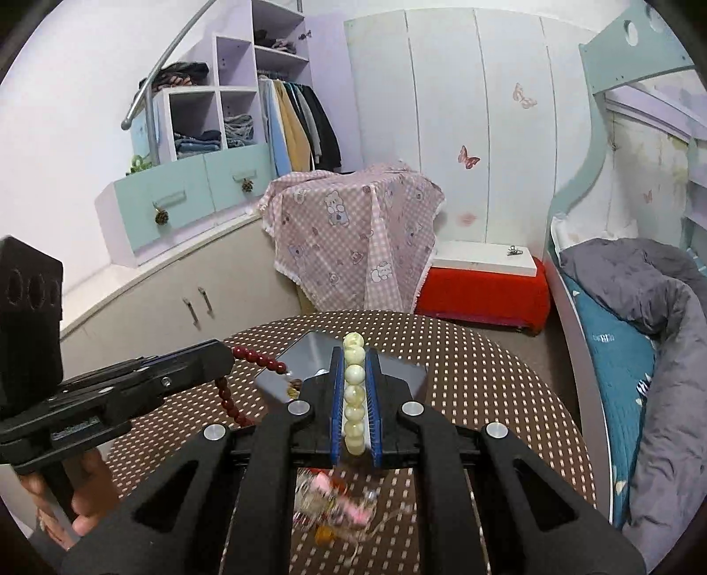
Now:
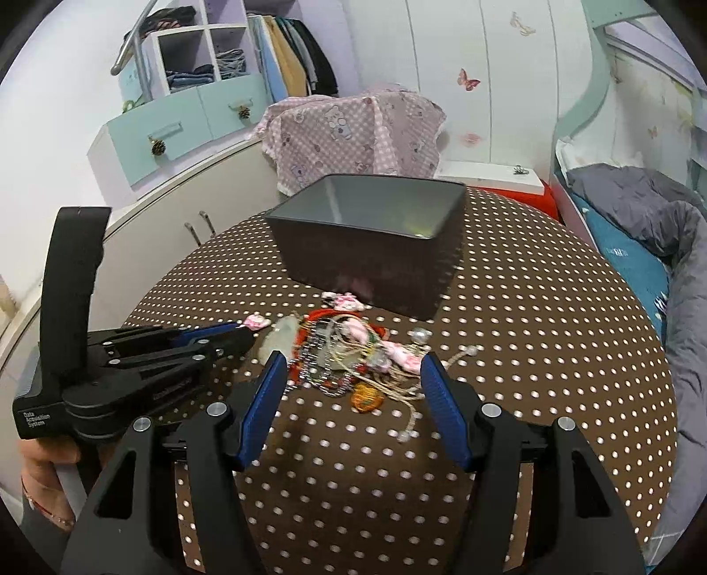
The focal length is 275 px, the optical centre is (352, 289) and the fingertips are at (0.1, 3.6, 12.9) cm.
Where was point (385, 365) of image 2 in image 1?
[339, 518]
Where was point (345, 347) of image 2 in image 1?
[312, 498]
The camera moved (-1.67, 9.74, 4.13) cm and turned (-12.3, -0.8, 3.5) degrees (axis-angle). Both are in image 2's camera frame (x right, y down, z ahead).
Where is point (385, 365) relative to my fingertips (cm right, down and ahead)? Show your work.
In image 1: (339, 518)
Lens distortion: too large to triangulate
Depth ≈ 14.9 cm
Right of the camera ≈ 1.9 cm
Down from the camera ≈ 4.3 cm
From the fingertips = (right, down, depth) − fingertips = (1.9, 4.3, 14.9) − (0.1, 3.6, 12.9) = (1.8, 0.7, 2.0) cm
Between the fingers? no
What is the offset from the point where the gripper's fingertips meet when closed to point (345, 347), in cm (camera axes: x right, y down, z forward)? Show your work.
In image 1: (312, 498)
Lens distortion: too large to triangulate
Depth ≈ 16.9 cm
Right of the camera = (x − centre x) × depth / focal length = (345 − 352) × 16.9 / 275 = -0.4 cm
Down from the camera = (y − centre y) × depth / focal length = (347 − 289) × 16.9 / 275 = 3.6 cm
From the fingertips = (right, down, depth) − fingertips = (-0.4, 3.6, 16.9) − (0.1, 3.6, 12.9) = (-0.5, 0.0, 4.0) cm
Between the fingers? no
